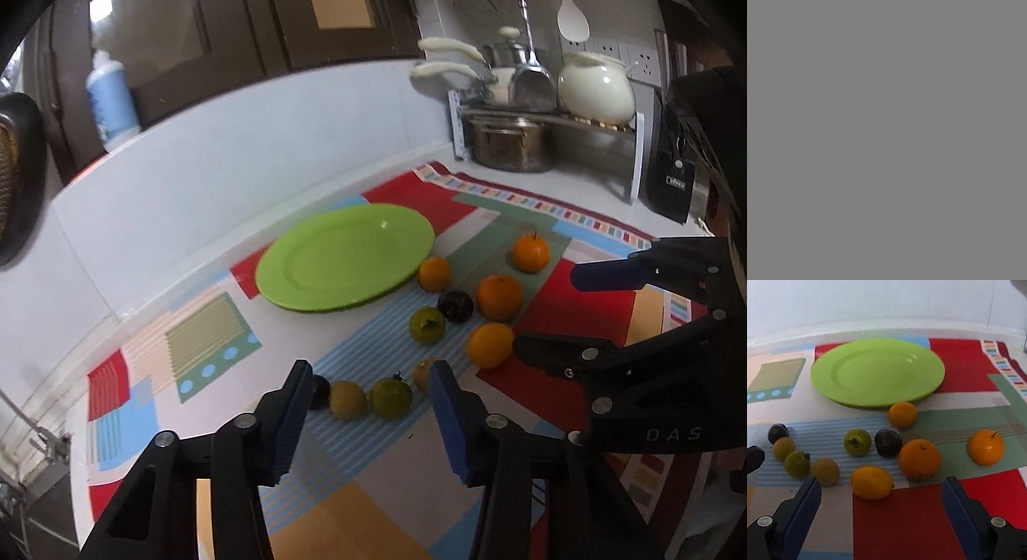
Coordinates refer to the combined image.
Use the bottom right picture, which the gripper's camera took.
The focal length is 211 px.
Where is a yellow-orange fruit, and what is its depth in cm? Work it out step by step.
Position in the image: (872, 482)
Edges: (850, 484), (893, 482)
Size in the image = sqrt((893 - 850)^2 + (484 - 482)^2) = 43 px
Real size: about 3.7 cm
Distance = focal length * real size / size in the image = 211 * 3.7 / 43 = 18.2 cm
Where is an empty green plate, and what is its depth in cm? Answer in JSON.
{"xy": [878, 373], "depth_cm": 34.6}
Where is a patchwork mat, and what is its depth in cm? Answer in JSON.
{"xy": [912, 528], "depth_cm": 16.8}
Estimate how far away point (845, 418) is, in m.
0.274
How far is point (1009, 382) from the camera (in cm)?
33.5
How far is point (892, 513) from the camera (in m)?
0.179
